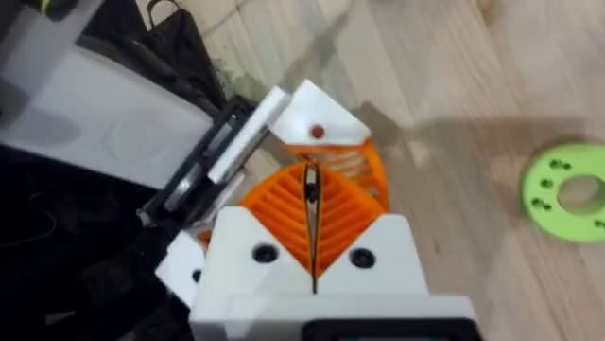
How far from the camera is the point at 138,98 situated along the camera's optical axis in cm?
17.7

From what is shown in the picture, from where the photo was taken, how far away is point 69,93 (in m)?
0.16

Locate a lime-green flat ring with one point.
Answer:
[570,193]

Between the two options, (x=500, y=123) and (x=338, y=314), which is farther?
(x=500, y=123)

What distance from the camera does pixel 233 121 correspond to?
0.21m

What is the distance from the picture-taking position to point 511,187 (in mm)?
335

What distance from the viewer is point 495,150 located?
0.34 m

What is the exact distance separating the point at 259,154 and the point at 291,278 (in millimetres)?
328

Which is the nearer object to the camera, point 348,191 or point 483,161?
point 348,191

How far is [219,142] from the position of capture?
212 mm

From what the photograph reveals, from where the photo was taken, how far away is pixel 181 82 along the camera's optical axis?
24.6 centimetres

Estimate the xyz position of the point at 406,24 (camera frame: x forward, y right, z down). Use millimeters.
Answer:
(348, 100, -142)

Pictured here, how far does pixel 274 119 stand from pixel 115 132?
0.288ft

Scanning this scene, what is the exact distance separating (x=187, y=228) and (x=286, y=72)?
0.733 feet

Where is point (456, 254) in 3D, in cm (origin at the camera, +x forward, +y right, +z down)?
(36.2, 15.7, 9.3)

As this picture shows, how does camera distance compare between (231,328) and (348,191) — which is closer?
(231,328)

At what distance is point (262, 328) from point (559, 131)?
1.107 feet

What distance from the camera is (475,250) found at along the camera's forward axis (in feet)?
1.17
